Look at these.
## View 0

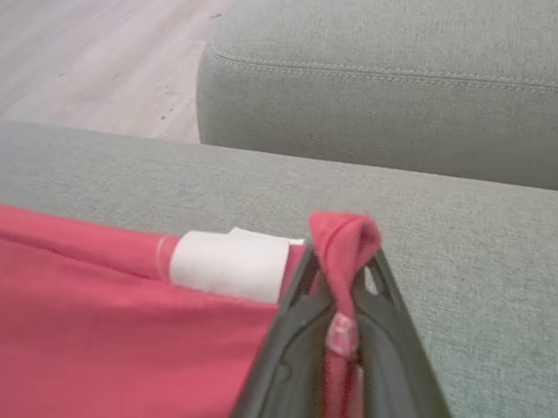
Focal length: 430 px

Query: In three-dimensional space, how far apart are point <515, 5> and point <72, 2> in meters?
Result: 1.568 metres.
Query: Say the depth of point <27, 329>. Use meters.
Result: 0.172 metres.
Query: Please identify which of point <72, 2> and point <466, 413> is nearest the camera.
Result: Point <466, 413>.
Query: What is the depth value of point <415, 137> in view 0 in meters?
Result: 0.388 metres.
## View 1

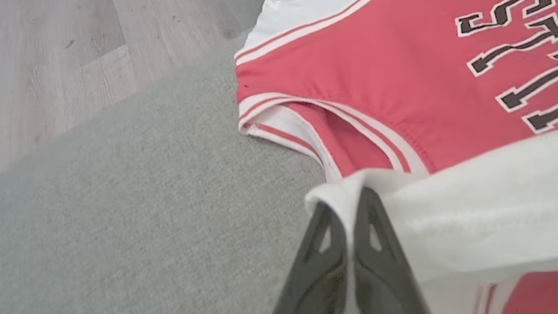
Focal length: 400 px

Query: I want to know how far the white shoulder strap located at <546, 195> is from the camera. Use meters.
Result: 0.102 metres.
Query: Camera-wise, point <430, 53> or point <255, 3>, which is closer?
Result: Point <430, 53>.
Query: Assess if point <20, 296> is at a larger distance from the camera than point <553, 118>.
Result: Yes.
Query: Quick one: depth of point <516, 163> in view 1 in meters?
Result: 0.108 metres.
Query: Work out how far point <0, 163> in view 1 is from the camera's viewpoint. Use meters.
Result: 0.997 metres.
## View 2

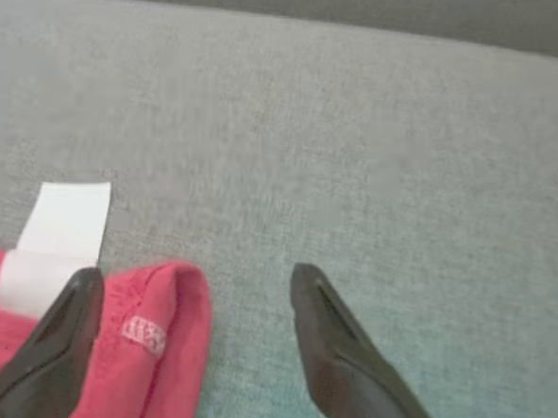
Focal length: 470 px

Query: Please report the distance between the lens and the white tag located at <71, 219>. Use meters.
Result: 0.148 metres.
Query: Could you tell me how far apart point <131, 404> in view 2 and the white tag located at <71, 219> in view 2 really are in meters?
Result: 0.070 metres.
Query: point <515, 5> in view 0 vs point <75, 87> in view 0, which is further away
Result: Point <75, 87> in view 0.
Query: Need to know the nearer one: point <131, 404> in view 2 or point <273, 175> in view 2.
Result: Point <131, 404> in view 2.
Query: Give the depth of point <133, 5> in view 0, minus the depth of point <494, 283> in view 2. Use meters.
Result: 1.289 metres.
